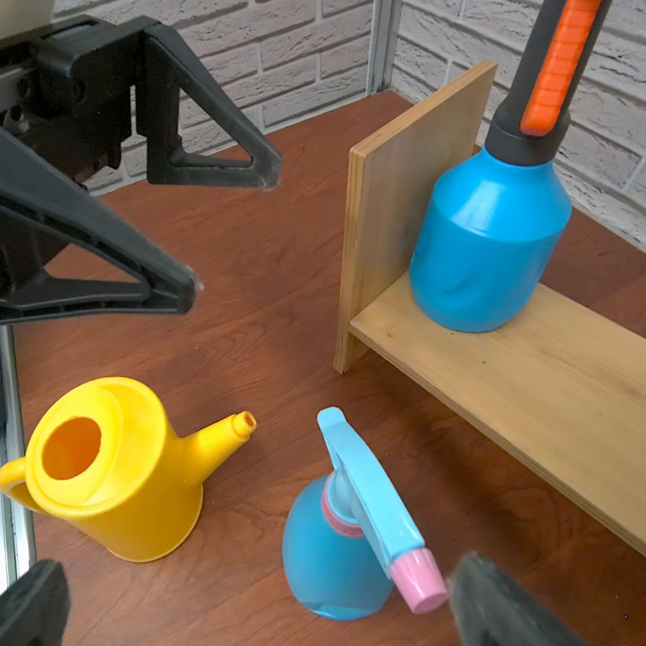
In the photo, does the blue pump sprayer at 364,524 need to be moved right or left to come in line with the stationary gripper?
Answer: left
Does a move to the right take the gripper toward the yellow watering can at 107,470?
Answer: no
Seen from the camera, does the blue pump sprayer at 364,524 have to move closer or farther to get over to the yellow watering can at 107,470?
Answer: farther
